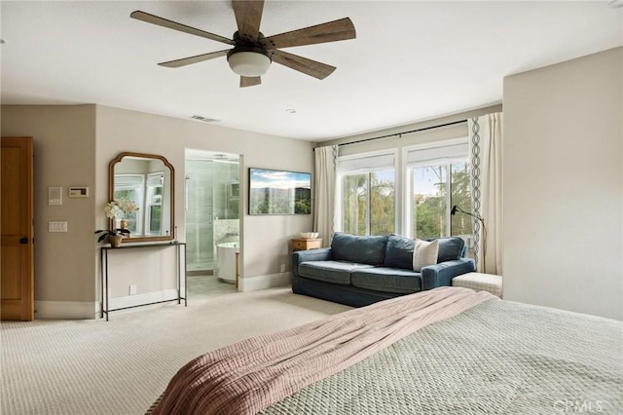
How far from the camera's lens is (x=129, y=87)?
3805 millimetres

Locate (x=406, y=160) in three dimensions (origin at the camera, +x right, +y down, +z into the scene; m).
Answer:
(1.44, -0.72, 5.49)

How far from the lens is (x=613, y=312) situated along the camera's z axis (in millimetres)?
2859

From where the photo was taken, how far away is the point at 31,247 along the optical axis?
168 inches

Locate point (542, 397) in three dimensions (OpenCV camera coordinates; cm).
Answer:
(73, 60, 115)

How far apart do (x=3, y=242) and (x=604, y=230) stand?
240 inches

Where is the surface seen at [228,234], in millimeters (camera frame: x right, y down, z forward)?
(-1757, 565, 7625)

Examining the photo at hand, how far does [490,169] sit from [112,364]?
14.6 feet

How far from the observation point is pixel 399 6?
2309 millimetres

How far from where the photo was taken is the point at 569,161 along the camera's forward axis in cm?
308

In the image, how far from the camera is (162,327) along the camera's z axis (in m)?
3.95

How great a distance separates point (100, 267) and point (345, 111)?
3.66 m

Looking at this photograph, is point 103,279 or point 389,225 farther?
point 389,225

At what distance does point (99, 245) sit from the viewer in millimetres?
4492

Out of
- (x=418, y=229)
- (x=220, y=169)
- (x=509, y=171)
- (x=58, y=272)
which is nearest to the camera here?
(x=509, y=171)

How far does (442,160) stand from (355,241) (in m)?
1.72

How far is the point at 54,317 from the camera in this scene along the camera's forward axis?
14.4 ft

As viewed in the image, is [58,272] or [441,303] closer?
[441,303]

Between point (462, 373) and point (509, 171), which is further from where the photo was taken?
point (509, 171)

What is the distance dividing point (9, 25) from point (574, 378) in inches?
150

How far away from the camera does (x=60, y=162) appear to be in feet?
14.6

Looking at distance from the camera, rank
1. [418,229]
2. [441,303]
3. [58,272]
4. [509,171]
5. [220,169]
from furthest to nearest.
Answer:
[220,169]
[418,229]
[58,272]
[509,171]
[441,303]

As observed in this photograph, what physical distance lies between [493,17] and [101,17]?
2.64 m
